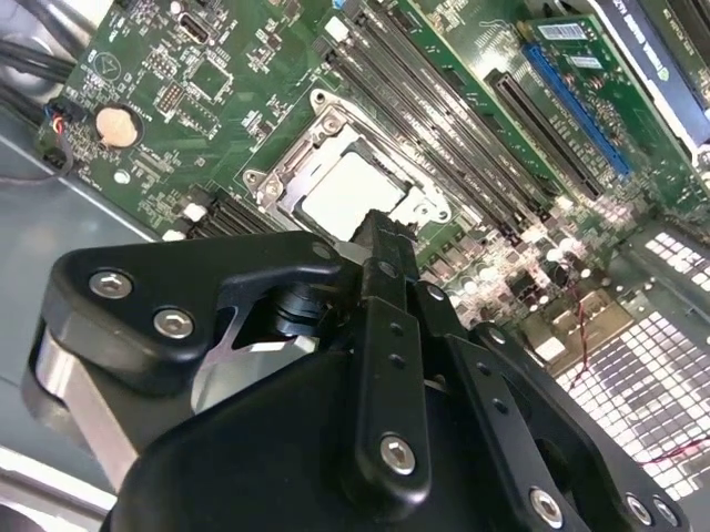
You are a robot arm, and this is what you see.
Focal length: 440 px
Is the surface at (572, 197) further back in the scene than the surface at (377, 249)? yes
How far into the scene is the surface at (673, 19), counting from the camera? about 20.0 centimeters
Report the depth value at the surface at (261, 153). about 23.3 centimeters
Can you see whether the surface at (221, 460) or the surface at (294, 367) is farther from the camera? the surface at (294, 367)
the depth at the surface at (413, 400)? about 7.4 centimeters
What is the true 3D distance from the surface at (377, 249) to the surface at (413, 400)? about 6.7 centimeters
